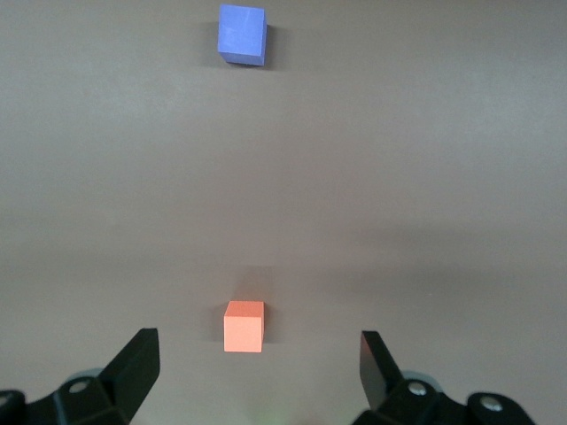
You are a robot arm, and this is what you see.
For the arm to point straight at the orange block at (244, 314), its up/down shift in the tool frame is 14.6 cm down.
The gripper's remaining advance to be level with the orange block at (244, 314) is 37.3 cm.
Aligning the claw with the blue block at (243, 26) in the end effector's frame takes 4.3 cm left and 27.6 cm up.
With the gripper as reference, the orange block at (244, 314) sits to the left.
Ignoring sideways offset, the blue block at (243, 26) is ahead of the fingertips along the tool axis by 32.9 cm.
